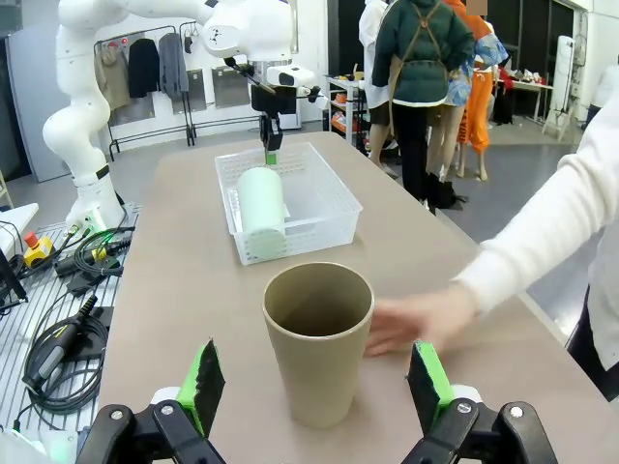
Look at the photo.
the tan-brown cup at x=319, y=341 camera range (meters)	0.230
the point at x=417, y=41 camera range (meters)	1.656
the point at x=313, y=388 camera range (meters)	0.271
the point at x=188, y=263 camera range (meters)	0.562
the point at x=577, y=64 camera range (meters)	4.137
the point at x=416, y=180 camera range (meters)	2.191
